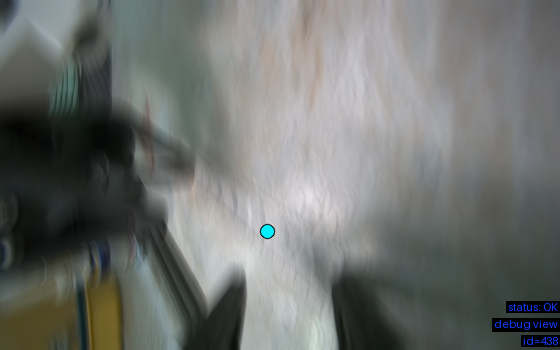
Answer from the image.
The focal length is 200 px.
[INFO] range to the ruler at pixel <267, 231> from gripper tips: 36 mm
